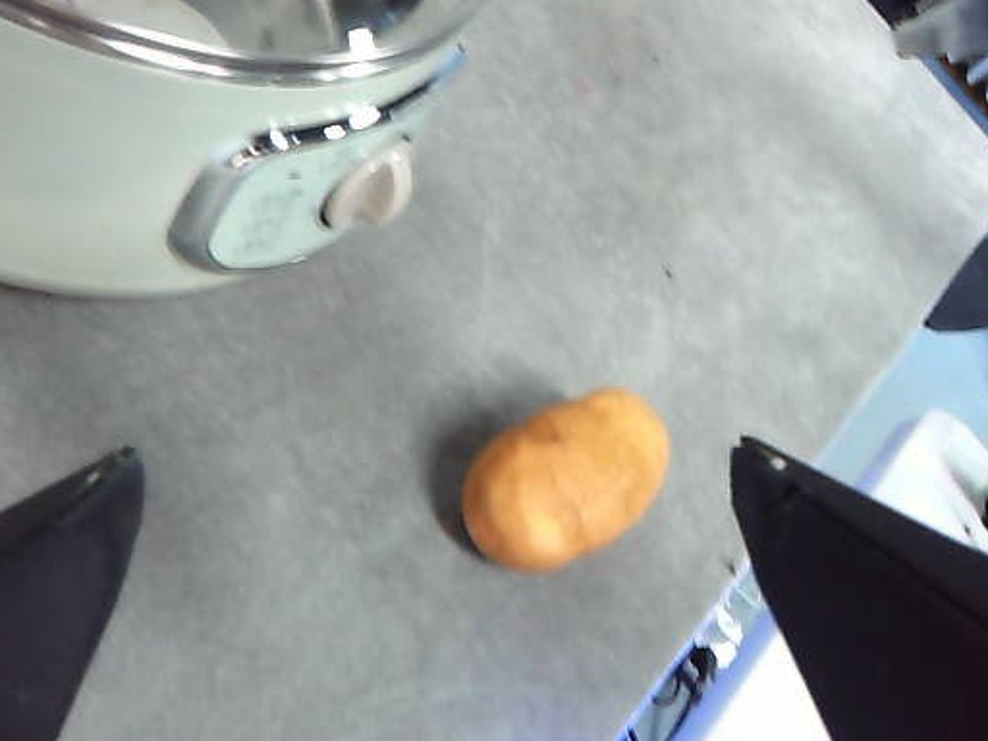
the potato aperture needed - 56 millimetres
